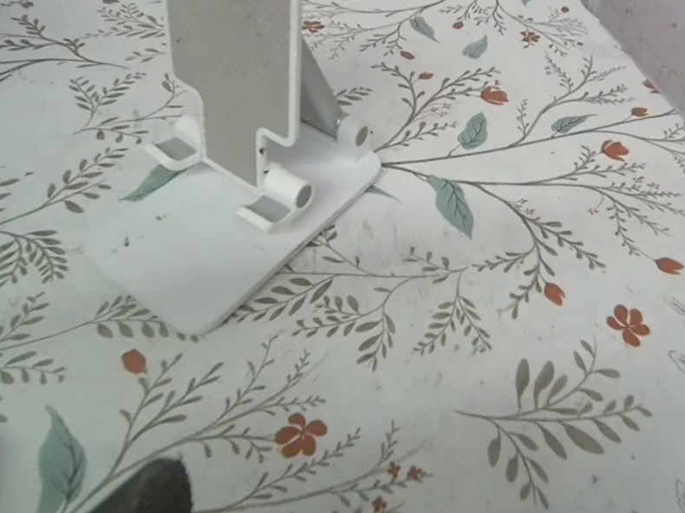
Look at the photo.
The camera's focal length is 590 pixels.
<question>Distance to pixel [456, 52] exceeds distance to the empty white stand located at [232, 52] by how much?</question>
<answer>approximately 13.7 cm</answer>
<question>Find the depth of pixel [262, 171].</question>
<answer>approximately 23.3 cm</answer>
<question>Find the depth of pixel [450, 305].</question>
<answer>approximately 23.2 cm</answer>
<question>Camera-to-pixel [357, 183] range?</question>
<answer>approximately 26.5 cm</answer>
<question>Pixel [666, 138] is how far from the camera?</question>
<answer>approximately 28.9 cm</answer>
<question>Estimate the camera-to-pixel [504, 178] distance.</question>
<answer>approximately 27.5 cm</answer>
